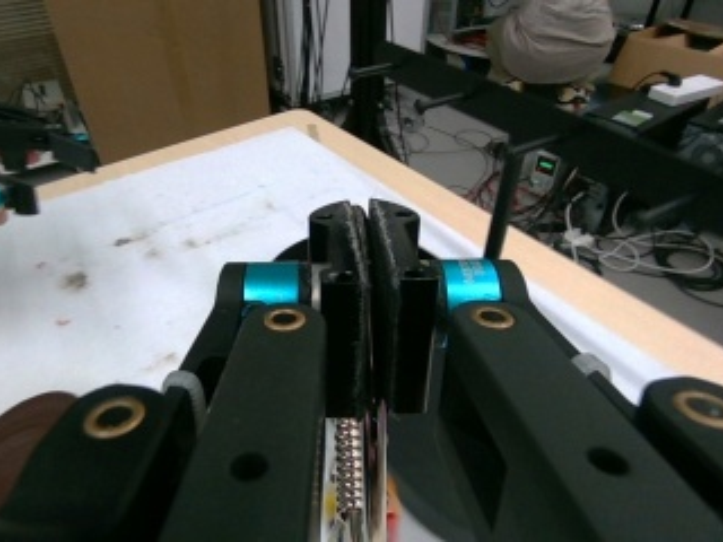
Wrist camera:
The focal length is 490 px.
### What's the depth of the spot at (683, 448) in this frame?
Maybe 5.9 cm.

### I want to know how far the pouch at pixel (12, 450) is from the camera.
27.8 cm.

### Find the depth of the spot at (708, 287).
Around 141.0 cm.

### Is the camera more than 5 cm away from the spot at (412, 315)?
yes

